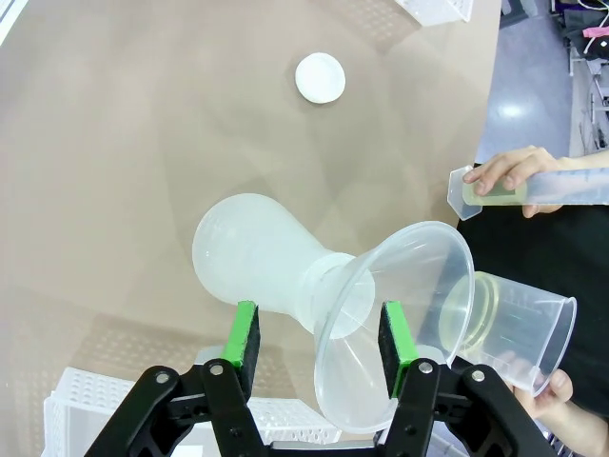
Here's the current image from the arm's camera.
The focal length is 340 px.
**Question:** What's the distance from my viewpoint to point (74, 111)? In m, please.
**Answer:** Approximately 0.235 m.

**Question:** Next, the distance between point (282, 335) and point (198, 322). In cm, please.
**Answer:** They're about 9.3 cm apart.

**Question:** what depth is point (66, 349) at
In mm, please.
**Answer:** Point (66, 349) sits about 250 mm away.

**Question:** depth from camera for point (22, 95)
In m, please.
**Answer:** Its depth is about 0.207 m.

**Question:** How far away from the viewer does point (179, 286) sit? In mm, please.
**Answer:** Point (179, 286) sits about 300 mm away.

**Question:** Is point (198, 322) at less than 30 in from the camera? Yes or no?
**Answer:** Yes.

